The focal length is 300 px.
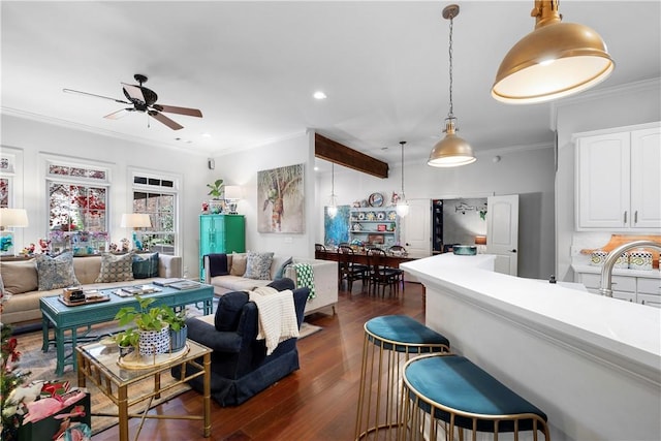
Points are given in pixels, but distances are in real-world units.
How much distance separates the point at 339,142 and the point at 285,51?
3.07 metres

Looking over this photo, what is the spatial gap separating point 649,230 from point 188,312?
570 cm

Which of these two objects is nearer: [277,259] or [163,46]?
[163,46]

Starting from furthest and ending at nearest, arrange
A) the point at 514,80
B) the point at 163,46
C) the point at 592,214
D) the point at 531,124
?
the point at 531,124 → the point at 592,214 → the point at 163,46 → the point at 514,80

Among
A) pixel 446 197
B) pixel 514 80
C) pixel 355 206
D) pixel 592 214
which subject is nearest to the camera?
pixel 514 80

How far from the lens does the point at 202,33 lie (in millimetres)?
2504

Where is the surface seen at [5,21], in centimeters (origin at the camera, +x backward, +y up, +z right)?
(-236, 159, -259)

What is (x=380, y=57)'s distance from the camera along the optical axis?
2.82 meters

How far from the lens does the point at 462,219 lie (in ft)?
27.7

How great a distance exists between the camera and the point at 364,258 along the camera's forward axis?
5938 mm

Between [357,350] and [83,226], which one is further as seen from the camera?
[83,226]

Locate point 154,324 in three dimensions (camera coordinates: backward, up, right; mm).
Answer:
(-1734, -612, -1034)

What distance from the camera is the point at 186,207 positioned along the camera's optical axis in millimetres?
6414

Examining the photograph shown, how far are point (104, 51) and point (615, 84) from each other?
5.31 meters

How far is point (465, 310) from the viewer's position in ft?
5.31

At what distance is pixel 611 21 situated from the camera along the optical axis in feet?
7.60

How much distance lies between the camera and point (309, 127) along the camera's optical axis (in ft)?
16.1

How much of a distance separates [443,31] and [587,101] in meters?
2.40

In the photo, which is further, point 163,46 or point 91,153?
point 91,153

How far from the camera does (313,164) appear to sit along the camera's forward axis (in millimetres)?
5113

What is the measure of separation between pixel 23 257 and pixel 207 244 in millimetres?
2629

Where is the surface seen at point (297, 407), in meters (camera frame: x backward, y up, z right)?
(-2.20, -1.39, -0.24)

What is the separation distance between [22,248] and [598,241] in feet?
25.6
